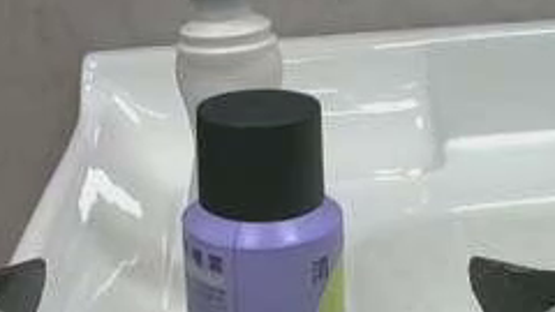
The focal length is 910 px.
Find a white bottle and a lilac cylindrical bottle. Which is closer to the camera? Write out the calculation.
White bottle: at (223, 52), depth ~ 34.6 cm
Lilac cylindrical bottle: at (262, 225), depth ~ 23.2 cm
Comparison: 23.2 < 34.6
Answer: lilac cylindrical bottle
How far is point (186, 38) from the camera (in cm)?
35.4
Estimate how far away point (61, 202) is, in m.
0.405
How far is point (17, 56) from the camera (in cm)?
58.6
